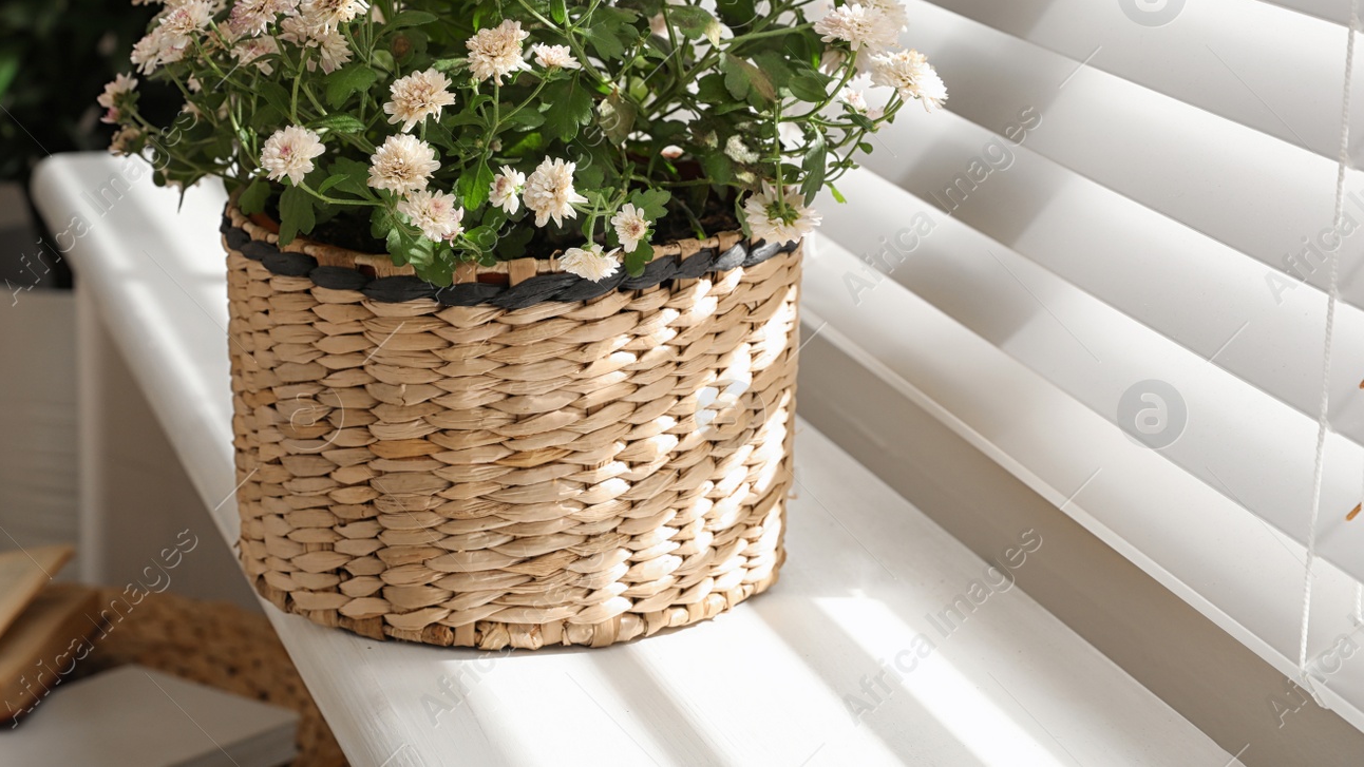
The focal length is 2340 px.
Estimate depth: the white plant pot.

1726 mm

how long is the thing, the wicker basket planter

211 mm

